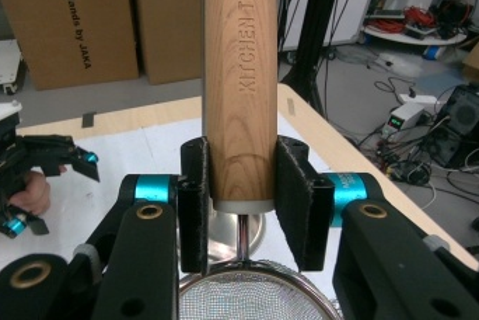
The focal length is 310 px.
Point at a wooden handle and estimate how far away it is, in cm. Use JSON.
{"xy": [240, 3], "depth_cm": 9.8}
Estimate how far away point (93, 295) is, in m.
0.06
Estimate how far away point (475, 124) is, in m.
1.26
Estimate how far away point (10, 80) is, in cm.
175.3
